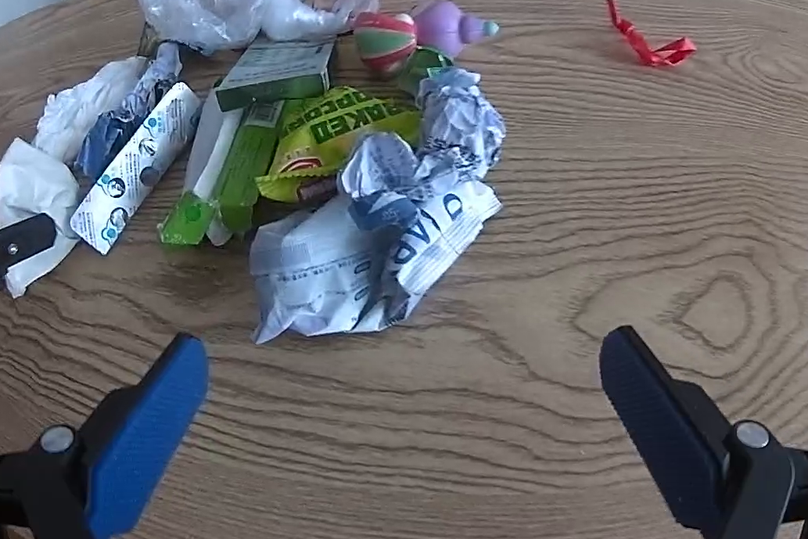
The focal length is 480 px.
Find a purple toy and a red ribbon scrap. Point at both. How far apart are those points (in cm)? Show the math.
Purple toy: pixel (443, 28), depth ≈ 25.0 cm
Red ribbon scrap: pixel (673, 52), depth ≈ 26.8 cm
Difference across the image ≈ 15.6 cm
Depth difference = 26.8 − 25.0 = 1.8 cm
Total distance = √(difference across the image² + depth difference²) = √(15.6² + 1.8²) = 15.7 cm
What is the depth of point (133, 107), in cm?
27.1
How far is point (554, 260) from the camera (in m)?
0.211
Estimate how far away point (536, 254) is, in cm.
21.3
